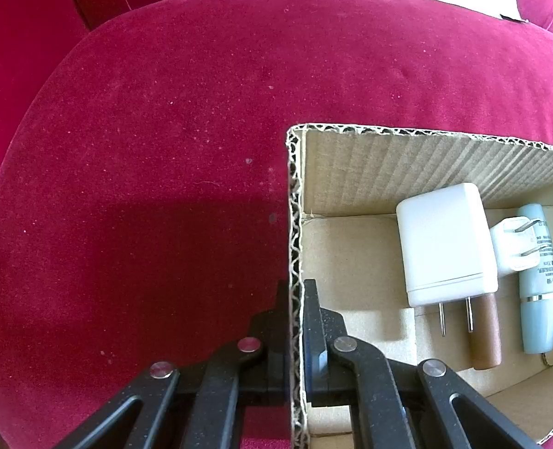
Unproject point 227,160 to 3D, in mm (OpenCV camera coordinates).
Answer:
(-29, -37, 160)

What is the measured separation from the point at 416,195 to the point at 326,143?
59 mm

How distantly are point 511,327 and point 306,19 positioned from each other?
287mm

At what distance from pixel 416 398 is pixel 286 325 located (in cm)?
4.5

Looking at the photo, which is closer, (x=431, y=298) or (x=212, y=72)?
(x=431, y=298)

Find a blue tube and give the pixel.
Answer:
[538,293]

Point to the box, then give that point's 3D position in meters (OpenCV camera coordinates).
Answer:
(391, 159), at (0.042, -0.024, 0.096)

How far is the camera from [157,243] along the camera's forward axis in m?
0.146

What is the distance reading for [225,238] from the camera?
0.473 ft

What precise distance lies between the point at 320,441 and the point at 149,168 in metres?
0.180

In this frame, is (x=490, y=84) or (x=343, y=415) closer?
(x=343, y=415)

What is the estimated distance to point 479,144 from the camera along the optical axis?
0.083 meters

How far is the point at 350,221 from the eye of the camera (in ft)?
0.456

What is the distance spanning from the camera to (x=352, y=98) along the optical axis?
0.562 feet

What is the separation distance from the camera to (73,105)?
0.199 metres

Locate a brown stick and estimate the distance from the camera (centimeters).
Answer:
(485, 334), 10.2 centimeters

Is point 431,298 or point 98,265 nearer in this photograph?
point 431,298

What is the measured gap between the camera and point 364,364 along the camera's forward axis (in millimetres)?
68

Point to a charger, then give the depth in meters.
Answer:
(444, 242), 0.105 meters

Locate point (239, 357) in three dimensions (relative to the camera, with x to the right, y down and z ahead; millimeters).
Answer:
(-11, 38, 74)

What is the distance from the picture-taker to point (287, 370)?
0.227ft
